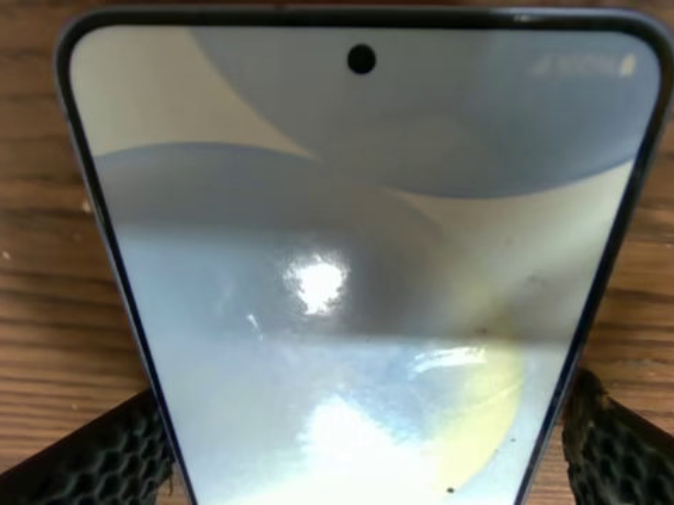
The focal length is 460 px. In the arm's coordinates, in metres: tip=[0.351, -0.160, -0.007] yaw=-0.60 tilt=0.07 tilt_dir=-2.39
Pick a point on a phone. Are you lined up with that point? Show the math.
Phone: pixel (367, 167)
Where the gripper would land: (349, 415)
Offset right in the image: about 0.002 m
Offset up in the image: about 0.055 m
Image right, in the arm's axes = (cos(yaw), sin(yaw)) = (cos(-0.60), sin(-0.60)) = (0.825, -0.565)
Image up, in the arm's axes = (-sin(yaw), cos(yaw)) = (0.565, 0.825)
Move = offset right * image right + offset up * image up = 0.002 * (0.825, -0.565) + 0.055 * (0.565, 0.825) = (0.033, 0.044) m
Goal = tip + move = (0.351, -0.160) + (0.033, 0.044) = (0.384, -0.116) m
Length of the move = sqrt(0.033^2 + 0.044^2) = 0.055 m
Lined up (within 0.02 m)? 0.055 >= 0.02, so no
